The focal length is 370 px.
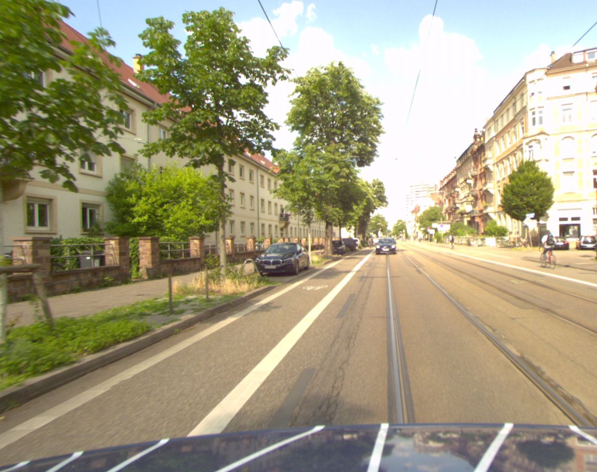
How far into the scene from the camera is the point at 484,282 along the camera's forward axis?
11.9m

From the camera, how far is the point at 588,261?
57.5 feet

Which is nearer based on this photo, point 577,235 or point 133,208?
point 133,208

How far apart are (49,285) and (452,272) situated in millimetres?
14034

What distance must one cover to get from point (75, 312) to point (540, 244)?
1682 inches

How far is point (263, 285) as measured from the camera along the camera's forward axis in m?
13.5

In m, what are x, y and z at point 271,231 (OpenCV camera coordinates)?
(-2.83, -0.60, 49.82)

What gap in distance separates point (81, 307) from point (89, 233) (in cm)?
1192

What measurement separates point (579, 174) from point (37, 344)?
4436 cm

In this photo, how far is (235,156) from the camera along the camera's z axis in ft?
38.2

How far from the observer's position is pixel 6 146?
569 centimetres

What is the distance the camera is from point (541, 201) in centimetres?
3093

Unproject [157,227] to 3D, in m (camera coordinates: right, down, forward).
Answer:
(-7.10, -0.43, 22.16)

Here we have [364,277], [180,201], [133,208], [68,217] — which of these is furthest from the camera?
[180,201]

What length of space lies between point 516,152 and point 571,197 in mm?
10591

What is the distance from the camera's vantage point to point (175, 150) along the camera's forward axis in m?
12.1

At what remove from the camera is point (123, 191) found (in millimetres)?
21375

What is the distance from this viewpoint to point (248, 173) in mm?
42176

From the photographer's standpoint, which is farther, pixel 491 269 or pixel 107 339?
pixel 491 269

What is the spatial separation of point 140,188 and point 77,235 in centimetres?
359

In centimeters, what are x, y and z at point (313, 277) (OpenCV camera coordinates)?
(84, 185, 1638)

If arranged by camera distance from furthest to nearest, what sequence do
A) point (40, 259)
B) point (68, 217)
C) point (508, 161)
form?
point (508, 161)
point (68, 217)
point (40, 259)
